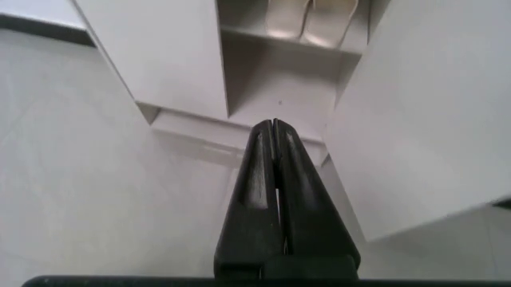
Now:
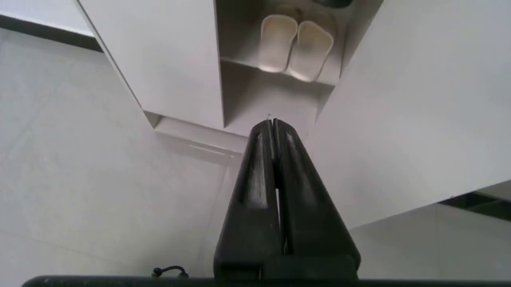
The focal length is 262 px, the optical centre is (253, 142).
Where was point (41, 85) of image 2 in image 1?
[30, 85]
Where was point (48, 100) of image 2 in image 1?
[36, 100]
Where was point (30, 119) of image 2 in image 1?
[16, 120]
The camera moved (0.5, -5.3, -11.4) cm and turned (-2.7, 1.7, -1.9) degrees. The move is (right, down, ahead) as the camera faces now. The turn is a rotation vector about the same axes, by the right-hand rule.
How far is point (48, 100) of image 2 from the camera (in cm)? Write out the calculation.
Match in image 1: (36, 100)
Lens distortion: small
With the camera's turn undone = (36, 100) rotated by (2.7, -1.7, 1.9) degrees = (22, 78)
Parallax in x = 22 - 48 = -26 px
Pixels from centre = 22 - 253 = -231 px
Depth = (focal length · move right - pixels from centre · move ahead) / parallax = (262 · 0.5 - (-231) · (-11.4)) / (-26) = (131 - 2633.4) / (-26) = -2502.4 / (-26) = 96.2 cm
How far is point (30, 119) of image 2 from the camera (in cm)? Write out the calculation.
Match in image 1: (16, 120)
Lens distortion: small
With the camera's turn undone = (16, 120) rotated by (2.7, -1.7, 1.9) degrees = (1, 98)
Parallax in x = 1 - 30 = -29 px
Pixels from centre = 1 - 253 = -252 px
Depth = (focal length · move right - pixels from centre · move ahead) / parallax = (262 · 0.5 - (-252) · (-11.4)) / (-29) = (131 - 2872.8) / (-29) = -2741.8 / (-29) = 94.5 cm
